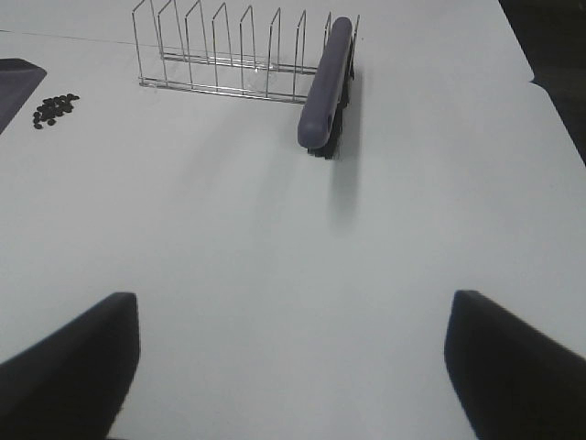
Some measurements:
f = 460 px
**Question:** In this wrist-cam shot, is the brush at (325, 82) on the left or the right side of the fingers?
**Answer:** Right.

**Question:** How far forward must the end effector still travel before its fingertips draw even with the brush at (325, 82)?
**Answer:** 36.5 cm.

